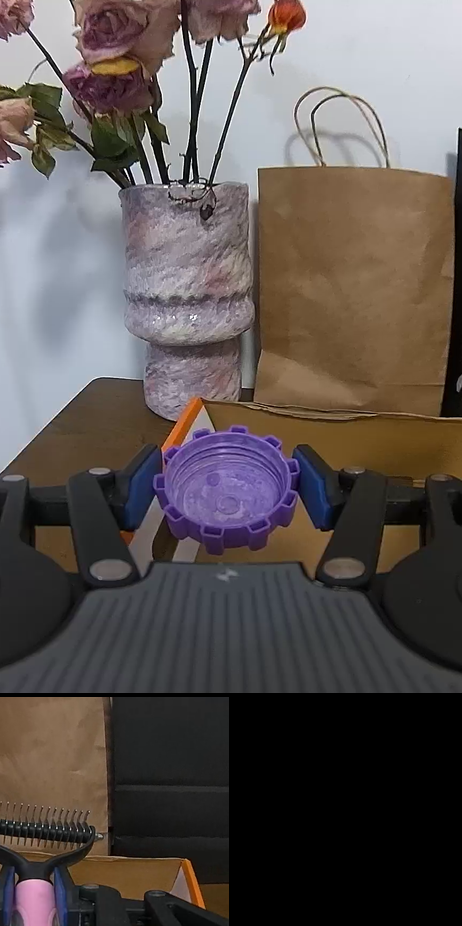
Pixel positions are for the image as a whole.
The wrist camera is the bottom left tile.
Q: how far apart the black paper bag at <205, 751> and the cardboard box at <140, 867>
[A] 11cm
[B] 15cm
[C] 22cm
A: B
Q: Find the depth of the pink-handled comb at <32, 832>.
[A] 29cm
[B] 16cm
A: B
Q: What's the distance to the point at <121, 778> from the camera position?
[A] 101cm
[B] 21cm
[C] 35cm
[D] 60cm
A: C
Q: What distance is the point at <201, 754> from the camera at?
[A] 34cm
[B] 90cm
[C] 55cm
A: A
